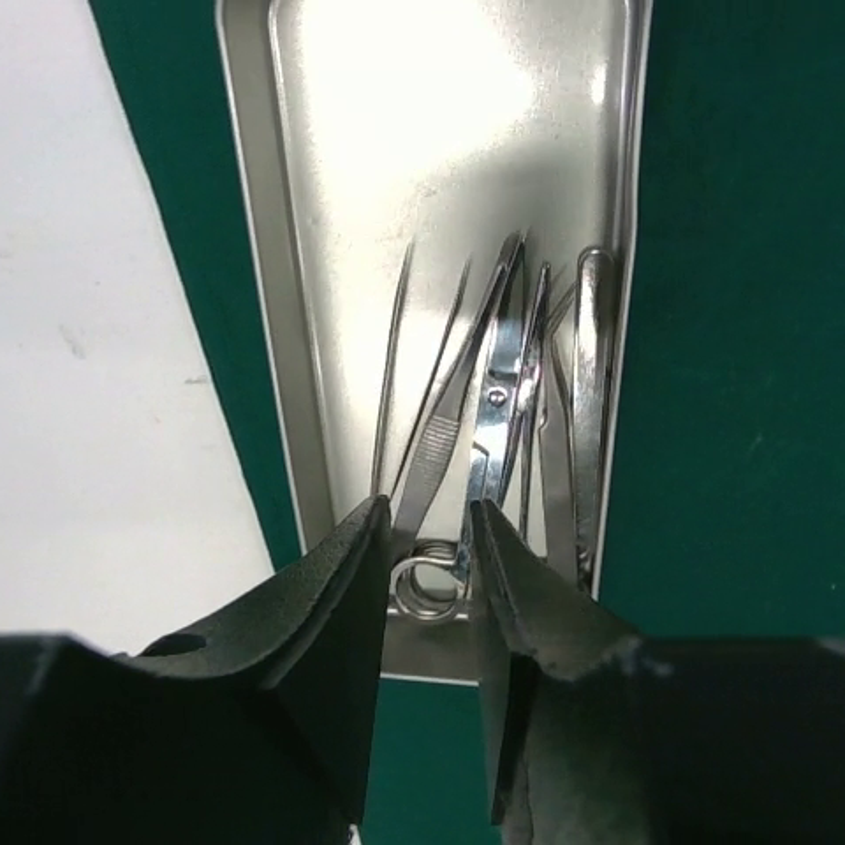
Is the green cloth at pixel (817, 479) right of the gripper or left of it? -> right
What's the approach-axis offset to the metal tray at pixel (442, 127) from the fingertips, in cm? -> 8.5
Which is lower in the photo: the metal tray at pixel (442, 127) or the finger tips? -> the finger tips
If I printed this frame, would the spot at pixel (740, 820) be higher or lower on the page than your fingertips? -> lower
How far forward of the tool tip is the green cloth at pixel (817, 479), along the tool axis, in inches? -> 1.5
